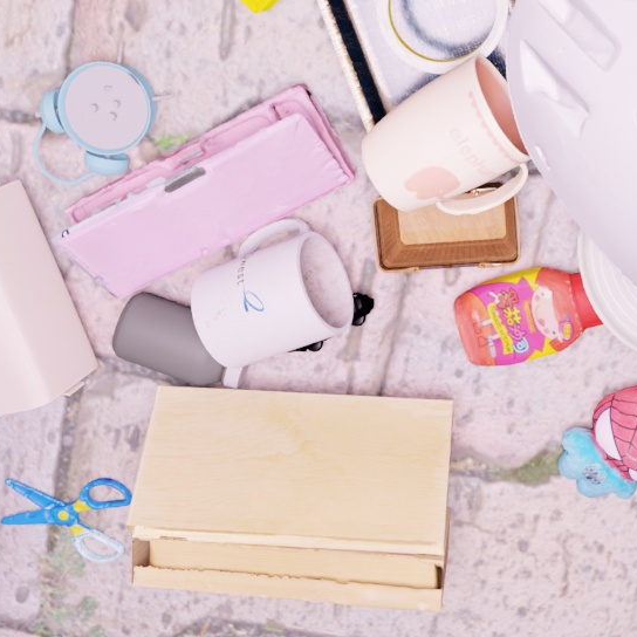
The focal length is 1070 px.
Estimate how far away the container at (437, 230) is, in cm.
85.7
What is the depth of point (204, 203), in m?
0.817
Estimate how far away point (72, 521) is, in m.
0.970
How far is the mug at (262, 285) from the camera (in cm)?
85.7
